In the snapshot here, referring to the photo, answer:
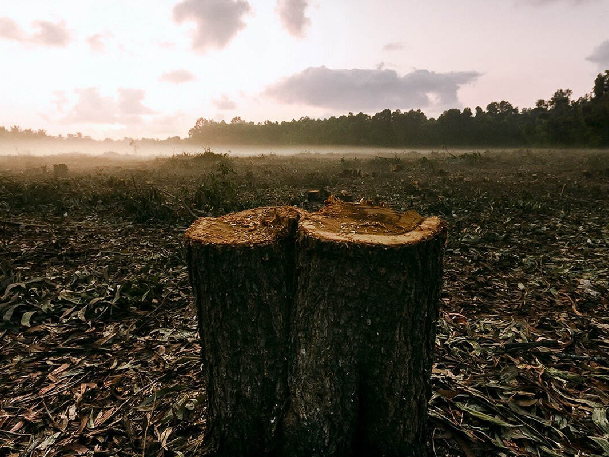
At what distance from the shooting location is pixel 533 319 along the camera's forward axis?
11.4 ft

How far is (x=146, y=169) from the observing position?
19274 mm

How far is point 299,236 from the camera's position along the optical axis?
176 cm

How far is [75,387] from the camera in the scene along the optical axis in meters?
2.65

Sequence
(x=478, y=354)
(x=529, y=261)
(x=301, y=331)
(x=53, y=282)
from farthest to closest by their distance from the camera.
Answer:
(x=529, y=261) → (x=53, y=282) → (x=478, y=354) → (x=301, y=331)

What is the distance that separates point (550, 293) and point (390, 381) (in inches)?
124

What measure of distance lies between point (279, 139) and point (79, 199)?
62883 millimetres

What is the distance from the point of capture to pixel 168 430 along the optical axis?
218cm

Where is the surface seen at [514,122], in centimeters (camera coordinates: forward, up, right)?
(5420, 1579, 3120)

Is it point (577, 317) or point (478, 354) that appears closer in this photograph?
point (478, 354)

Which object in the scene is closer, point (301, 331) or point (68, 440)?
point (301, 331)

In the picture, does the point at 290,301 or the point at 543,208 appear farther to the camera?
the point at 543,208

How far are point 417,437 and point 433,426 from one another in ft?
1.13

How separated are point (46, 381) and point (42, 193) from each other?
7.64 meters

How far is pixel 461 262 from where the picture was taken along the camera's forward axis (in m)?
5.06

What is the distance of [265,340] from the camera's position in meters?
1.86

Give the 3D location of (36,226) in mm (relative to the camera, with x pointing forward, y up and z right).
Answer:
(6457, 62, -4551)

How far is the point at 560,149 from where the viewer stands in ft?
115

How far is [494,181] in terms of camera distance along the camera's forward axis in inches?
497

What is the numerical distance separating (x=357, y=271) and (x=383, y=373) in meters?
0.51

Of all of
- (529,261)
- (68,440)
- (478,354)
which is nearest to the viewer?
(68,440)

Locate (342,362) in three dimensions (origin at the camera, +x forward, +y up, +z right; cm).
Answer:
(177, -61, 18)

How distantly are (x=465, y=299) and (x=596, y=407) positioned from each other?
1684 millimetres
